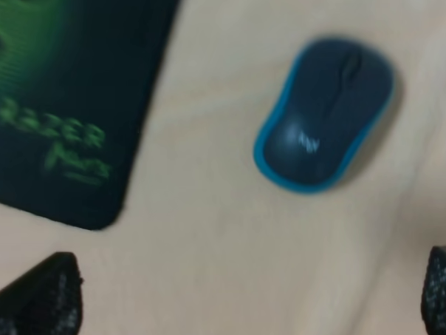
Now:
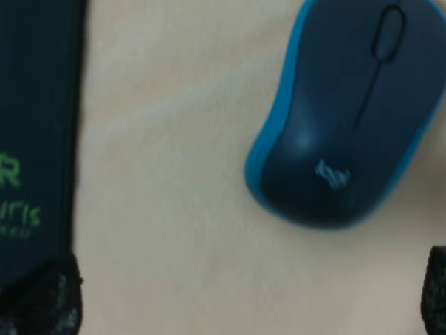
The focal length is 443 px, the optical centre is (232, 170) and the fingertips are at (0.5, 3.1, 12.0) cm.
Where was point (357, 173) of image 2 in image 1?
[324, 145]
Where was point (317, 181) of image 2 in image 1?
[298, 146]
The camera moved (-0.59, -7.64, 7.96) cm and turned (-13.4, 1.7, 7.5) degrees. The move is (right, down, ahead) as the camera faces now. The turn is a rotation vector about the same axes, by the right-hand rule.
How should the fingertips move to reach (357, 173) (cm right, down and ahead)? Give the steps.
Match in image 1: (324, 145)
Lens distortion: small
Without the rotation = (324, 145) rotated by (13.4, -1.7, -7.5) degrees = (303, 27)
Disparity in y = 27 - 173 = -146 px
Pixels from centre = 27 - 170 = -143 px
Depth = (focal length × move down - pixels from centre × move ahead) / disparity = (443 × (-7.64) - (-143) × 7.96) / (-146) = (-3384.52 - (-1138.28)) / (-146) = -2246.24 / (-146) = 15.4 cm
Right of the camera = (x - centre x) × depth / focal length = (357 - 232) × 15.4 / 443 = 4.3 cm
Down from the camera = (y - centre y) × depth / focal length = (173 - 170) × 15.4 / 443 = 0.1 cm
Offset = (right, down, depth) - fingertips = (4.3, 0.1, 15.4) - (0.5, 3.1, 12.0) = (3.8, -3.0, 3.4) cm
Would the fingertips close on that exact spot? no
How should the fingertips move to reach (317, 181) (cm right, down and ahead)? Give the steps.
Match in image 1: (298, 146)
Lens distortion: small
Without the rotation = (298, 146) rotated by (13.4, -1.7, -7.5) degrees = (276, 31)
Disparity in y = 31 - 181 = -150 px
Pixels from centre = 31 - 170 = -139 px
Depth = (focal length × move down - pixels from centre × move ahead) / disparity = (443 × (-7.64) - (-139) × 7.96) / (-150) = (-3384.52 - (-1106.44)) / (-150) = -2278.08 / (-150) = 15.2 cm
Right of the camera = (x - centre x) × depth / focal length = (317 - 232) × 15.2 / 443 = 2.9 cm
Down from the camera = (y - centre y) × depth / focal length = (181 - 170) × 15.2 / 443 = 0.4 cm
Offset = (right, down, depth) - fingertips = (2.9, 0.4, 15.2) - (0.5, 3.1, 12.0) = (2.4, -2.7, 3.2) cm
Would the fingertips close on that exact spot? no
